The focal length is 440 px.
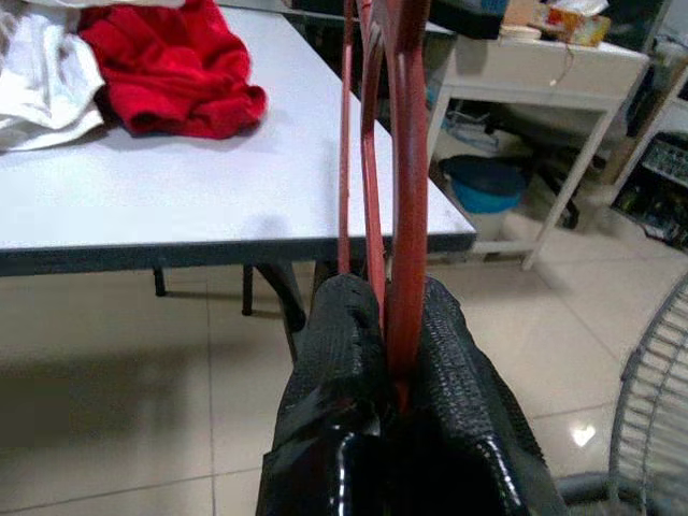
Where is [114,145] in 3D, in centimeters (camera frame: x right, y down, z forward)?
(-15.6, -7.6, 29.7)

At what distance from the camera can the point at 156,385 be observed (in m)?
0.958

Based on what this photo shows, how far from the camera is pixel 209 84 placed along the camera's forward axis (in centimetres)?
31.4

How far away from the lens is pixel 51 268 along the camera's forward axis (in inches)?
8.48

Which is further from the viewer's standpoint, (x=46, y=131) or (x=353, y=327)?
(x=46, y=131)

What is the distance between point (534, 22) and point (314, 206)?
3.486 feet

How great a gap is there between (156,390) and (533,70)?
1.139 m

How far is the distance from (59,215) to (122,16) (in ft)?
0.518

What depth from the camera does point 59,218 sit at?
0.746ft

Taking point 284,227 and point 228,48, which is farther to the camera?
point 228,48

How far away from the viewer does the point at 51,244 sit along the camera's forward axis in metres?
0.211

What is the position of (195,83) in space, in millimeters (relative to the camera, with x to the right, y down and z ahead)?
(-105, -124, 310)

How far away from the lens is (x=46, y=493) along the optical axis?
79.8cm

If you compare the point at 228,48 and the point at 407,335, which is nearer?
the point at 407,335

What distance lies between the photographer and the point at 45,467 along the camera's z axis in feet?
2.705

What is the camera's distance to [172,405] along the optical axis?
0.929m

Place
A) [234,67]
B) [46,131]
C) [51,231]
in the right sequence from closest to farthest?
[51,231], [46,131], [234,67]

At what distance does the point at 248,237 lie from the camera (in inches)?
9.45

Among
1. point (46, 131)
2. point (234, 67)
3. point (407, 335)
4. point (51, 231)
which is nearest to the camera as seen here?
point (407, 335)

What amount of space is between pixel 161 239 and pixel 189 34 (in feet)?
0.662

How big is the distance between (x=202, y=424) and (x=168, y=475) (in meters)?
0.112

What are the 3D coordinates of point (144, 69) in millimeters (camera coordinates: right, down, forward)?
(-141, -134, 309)
